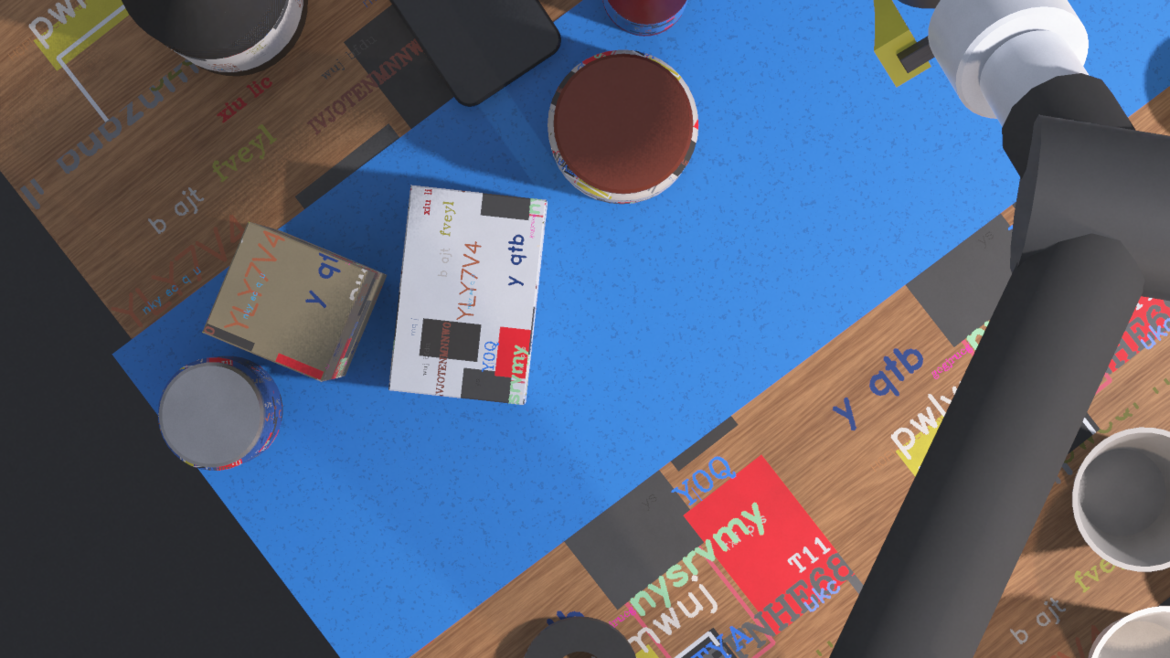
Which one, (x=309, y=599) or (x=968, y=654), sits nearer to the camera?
(x=968, y=654)

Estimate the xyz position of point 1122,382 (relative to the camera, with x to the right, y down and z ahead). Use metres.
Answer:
(0.323, 0.032, 2.342)

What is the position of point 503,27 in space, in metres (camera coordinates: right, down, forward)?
(-0.049, -0.180, 2.332)

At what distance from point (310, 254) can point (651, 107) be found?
235 mm

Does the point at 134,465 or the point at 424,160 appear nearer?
the point at 424,160

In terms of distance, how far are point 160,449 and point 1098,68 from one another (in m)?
1.11

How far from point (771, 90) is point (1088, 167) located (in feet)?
1.49

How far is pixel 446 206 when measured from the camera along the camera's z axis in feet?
7.46

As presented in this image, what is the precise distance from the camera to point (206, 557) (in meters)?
3.20

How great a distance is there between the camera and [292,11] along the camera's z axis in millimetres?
2239

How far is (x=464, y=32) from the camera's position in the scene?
7.652 feet

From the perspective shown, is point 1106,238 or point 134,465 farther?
point 134,465

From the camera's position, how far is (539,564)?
92.23 inches

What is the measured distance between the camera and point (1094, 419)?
2342mm

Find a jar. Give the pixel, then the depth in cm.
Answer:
[219,412], 222.8 cm

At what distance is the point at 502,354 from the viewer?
2.27 metres

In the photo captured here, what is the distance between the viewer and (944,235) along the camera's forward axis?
2341mm

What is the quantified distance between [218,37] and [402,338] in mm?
254
